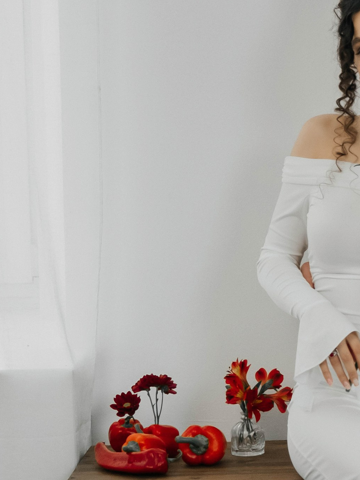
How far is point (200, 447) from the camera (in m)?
3.518
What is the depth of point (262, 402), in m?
3.582
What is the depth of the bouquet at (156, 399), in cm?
365.0
